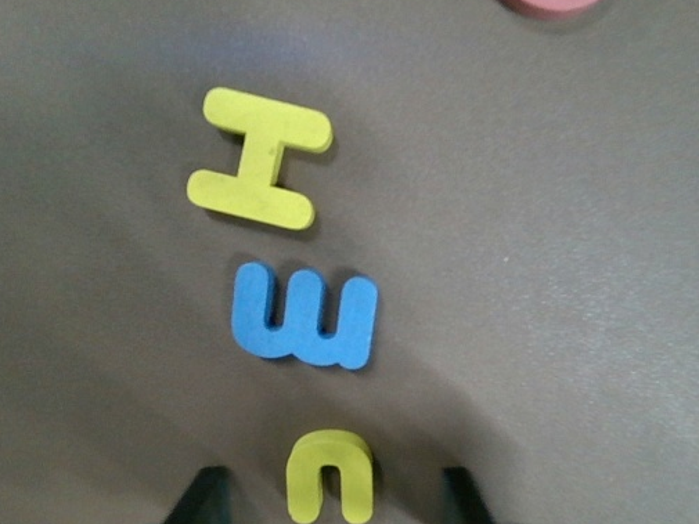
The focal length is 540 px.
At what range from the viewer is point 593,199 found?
0.455 feet

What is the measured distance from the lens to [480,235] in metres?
0.141

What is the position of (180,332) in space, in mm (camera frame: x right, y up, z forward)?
(-46, -20, 148)

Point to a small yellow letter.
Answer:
(330,448)

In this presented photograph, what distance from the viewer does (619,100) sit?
137mm

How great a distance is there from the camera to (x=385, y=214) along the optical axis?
14.3 cm

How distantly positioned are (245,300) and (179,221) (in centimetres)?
2.9

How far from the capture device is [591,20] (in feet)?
0.445

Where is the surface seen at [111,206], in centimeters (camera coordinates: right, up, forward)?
(-6.4, 1.5, 14.7)

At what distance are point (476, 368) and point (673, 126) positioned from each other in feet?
0.266

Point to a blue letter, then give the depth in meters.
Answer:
(305, 317), 0.139 meters

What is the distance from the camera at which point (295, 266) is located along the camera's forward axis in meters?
0.145

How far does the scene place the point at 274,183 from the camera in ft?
0.458

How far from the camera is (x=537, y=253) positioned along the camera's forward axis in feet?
0.462

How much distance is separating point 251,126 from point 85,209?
5.2cm

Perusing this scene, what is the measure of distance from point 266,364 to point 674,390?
0.369 ft
